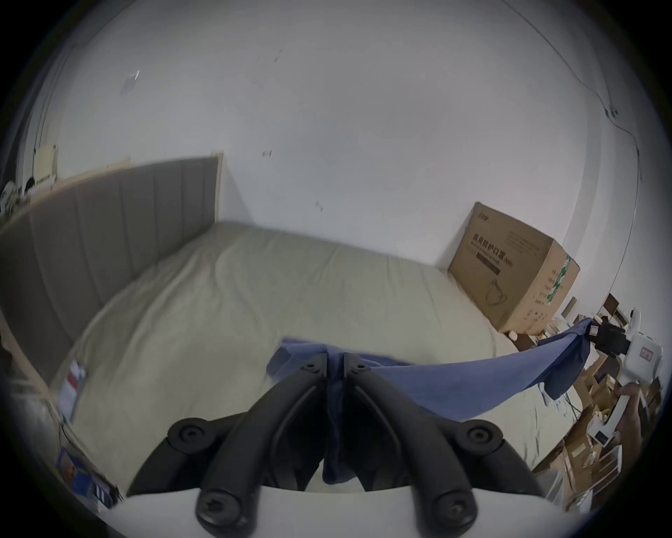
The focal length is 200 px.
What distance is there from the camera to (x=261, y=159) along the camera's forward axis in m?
0.91

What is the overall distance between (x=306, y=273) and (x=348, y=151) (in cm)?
66.3

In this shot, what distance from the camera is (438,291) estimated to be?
89.6cm

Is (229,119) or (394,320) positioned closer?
(394,320)

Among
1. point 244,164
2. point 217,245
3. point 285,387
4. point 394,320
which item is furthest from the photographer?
point 244,164

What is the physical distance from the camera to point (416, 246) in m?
1.17

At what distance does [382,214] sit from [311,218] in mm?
396

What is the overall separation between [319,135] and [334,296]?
799 millimetres

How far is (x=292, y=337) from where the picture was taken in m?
0.47

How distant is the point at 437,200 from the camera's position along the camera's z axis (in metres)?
1.02

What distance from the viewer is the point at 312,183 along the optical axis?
0.98 m

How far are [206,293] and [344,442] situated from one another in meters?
0.58

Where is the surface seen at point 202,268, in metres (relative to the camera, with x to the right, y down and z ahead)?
(-0.474, -0.005, 0.604)

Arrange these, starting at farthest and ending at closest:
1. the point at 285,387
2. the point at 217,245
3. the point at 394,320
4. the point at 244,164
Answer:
the point at 244,164
the point at 217,245
the point at 394,320
the point at 285,387

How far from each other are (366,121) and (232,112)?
71.9 cm

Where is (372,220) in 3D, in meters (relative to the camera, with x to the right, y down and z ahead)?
(0.201, -0.278, 1.085)

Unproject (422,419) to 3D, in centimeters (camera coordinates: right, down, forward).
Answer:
(2.9, 5.0, 5.0)

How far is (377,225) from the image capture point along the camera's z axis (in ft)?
3.61

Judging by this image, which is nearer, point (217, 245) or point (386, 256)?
point (217, 245)

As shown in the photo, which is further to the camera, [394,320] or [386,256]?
[386,256]

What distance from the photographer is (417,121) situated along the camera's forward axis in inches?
31.69

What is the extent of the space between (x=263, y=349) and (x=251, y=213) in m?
0.87

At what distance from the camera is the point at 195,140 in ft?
2.64
